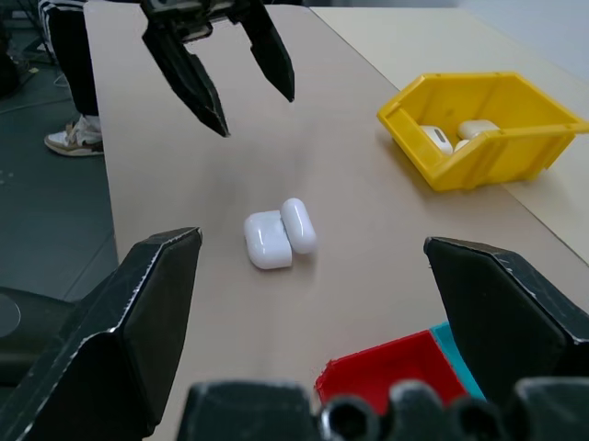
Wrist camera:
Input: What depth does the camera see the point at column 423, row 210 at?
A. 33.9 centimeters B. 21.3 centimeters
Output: A
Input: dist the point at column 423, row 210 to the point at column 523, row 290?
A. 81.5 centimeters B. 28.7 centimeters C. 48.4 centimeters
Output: B
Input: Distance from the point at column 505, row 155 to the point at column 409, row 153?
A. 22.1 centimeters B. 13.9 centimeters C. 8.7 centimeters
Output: C
